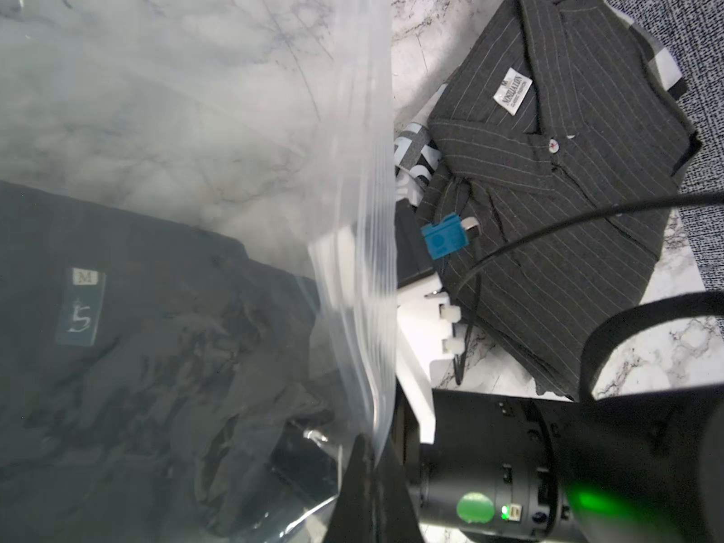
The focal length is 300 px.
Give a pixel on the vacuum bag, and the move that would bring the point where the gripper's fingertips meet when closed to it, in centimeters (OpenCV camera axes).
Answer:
[159, 118], offset (-12.7, -14.1, 9.7)

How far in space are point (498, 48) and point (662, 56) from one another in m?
0.190

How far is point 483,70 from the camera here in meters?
0.246

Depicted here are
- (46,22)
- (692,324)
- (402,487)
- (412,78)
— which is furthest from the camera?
(692,324)

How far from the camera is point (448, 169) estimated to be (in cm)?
23.1

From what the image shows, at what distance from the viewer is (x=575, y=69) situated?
26.3cm

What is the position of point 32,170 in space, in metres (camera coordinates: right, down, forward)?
(-0.179, -0.051, 0.169)

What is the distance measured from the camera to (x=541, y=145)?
9.96 inches

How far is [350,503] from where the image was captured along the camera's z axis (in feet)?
0.217

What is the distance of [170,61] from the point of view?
0.196 metres

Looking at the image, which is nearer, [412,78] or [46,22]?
[46,22]

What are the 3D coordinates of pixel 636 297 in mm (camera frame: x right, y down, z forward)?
(240, 21, 260)

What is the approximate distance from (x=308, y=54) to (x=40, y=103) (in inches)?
6.32

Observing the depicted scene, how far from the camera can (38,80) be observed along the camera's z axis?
0.566 feet

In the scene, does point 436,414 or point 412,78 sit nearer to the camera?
point 436,414

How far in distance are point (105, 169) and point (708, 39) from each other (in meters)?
0.603

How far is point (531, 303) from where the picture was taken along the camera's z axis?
23.2 cm

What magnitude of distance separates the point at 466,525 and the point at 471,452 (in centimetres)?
2.6
